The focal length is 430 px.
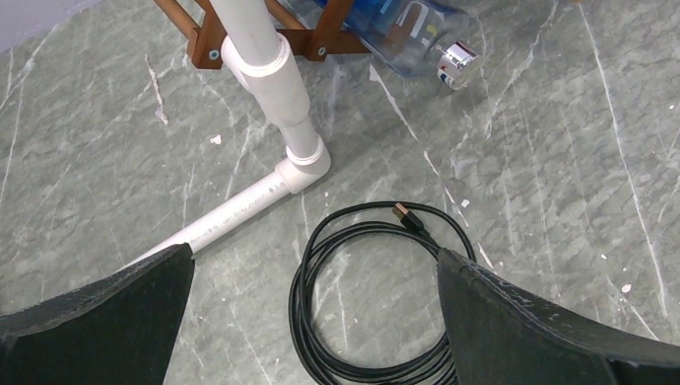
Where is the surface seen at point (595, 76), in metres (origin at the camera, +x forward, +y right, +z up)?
(0.407, 0.241, 0.109)

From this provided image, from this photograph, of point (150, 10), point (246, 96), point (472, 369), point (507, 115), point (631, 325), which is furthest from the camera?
point (150, 10)

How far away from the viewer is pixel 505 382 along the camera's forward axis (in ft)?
0.299

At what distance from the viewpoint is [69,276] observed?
42.2cm

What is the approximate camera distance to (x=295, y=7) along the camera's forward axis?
46.7 cm

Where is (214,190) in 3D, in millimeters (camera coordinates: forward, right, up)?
(430, -128, 2)

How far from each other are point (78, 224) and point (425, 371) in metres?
0.378

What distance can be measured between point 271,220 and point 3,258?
11.80 inches

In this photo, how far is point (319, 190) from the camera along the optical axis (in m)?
0.412

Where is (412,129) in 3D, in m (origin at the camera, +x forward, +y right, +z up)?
(0.417, 0.070, 0.060)

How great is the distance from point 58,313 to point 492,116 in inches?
15.55

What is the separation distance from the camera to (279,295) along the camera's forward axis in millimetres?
383

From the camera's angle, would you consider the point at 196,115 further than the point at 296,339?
Yes

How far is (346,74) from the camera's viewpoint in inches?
17.73

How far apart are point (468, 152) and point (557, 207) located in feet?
0.296

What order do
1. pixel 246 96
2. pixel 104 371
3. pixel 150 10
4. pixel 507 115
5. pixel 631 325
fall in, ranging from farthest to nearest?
1. pixel 150 10
2. pixel 246 96
3. pixel 507 115
4. pixel 631 325
5. pixel 104 371

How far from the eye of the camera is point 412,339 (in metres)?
0.353

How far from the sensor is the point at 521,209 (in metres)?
0.376

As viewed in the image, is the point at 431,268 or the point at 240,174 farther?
the point at 240,174

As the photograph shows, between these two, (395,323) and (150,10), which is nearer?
(395,323)

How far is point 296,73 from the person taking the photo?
27.2cm

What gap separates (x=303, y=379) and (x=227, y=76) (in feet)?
1.066

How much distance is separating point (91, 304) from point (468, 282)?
0.092m
